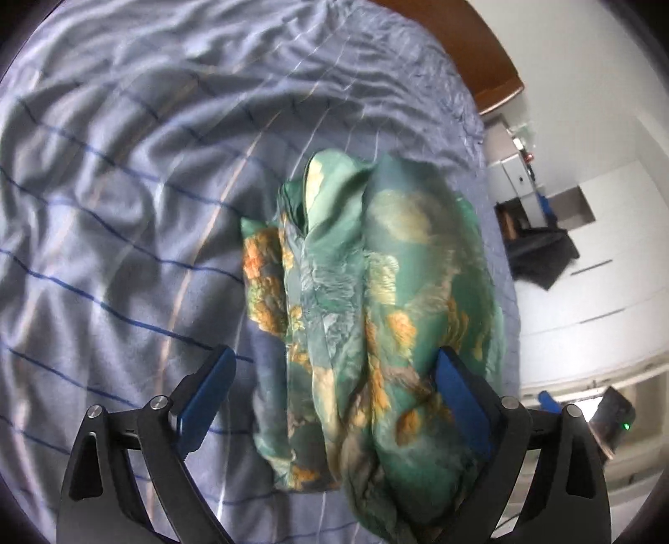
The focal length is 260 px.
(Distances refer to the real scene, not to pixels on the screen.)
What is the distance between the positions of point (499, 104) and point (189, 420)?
2.12 meters

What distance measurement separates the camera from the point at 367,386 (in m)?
0.11

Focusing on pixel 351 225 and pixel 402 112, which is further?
pixel 402 112

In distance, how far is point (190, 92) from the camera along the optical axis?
0.479 ft

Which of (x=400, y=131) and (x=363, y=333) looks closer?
(x=363, y=333)

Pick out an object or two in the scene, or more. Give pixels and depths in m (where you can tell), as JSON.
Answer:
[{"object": "blue striped bed sheet", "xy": [126, 188], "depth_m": 0.120}, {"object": "green garment", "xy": [376, 271]}, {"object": "dark cloth", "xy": [544, 259], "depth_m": 1.691}]

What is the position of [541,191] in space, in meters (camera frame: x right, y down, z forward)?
(2.227, -0.922, 2.004)

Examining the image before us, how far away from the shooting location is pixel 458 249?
0.383 feet

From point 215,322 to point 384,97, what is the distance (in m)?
0.52

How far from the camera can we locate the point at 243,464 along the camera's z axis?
0.13 metres

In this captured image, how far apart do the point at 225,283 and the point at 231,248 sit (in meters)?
0.03

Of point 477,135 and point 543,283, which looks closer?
point 477,135

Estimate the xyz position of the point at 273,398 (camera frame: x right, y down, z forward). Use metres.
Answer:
(-0.038, 0.076, 0.149)

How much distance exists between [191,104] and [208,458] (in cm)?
24.8

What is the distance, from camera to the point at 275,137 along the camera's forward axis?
8.24 inches

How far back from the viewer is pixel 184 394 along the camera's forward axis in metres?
0.07

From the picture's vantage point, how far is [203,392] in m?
0.07

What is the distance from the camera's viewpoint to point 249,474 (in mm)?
125
